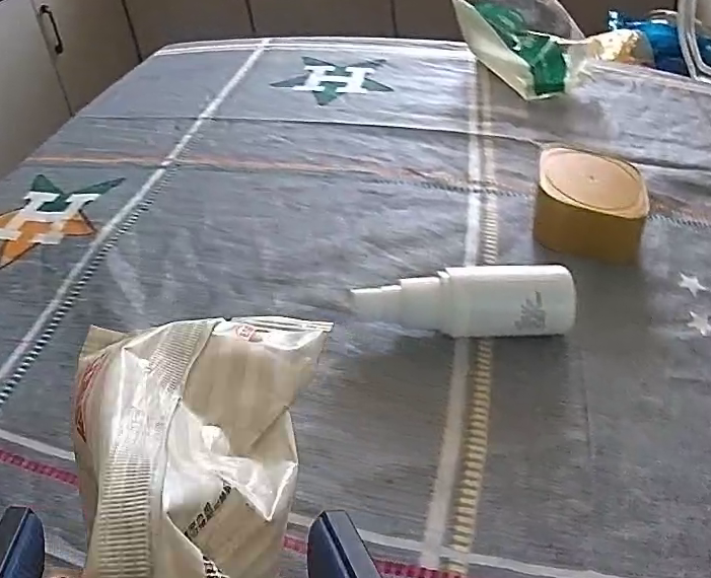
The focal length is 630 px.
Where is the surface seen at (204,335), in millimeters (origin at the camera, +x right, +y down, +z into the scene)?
(-35, 11, 141)

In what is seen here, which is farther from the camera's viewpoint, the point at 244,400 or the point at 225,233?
the point at 225,233

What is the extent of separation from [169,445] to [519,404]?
171 mm

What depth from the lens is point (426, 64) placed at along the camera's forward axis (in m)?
0.537

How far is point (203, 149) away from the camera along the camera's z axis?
424 millimetres

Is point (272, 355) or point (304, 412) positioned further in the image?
point (304, 412)

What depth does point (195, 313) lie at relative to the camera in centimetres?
29.0

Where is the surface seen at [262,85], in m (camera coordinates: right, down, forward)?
(-0.072, -0.175, 0.511)

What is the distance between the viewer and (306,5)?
4.725 ft

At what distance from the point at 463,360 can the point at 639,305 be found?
10.5 centimetres

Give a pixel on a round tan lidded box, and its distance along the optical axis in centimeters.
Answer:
[589,203], 30.7 centimeters

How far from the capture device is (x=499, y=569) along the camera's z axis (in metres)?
0.192

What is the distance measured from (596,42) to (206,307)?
2.807ft

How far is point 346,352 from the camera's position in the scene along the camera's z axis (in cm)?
26.9

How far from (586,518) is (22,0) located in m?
1.410

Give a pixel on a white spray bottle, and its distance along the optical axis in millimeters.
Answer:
(488, 301), 261 millimeters

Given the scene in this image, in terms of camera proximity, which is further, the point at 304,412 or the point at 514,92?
the point at 514,92

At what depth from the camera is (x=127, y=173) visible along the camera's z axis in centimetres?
40.4

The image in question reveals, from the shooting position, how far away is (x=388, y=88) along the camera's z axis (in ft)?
1.619
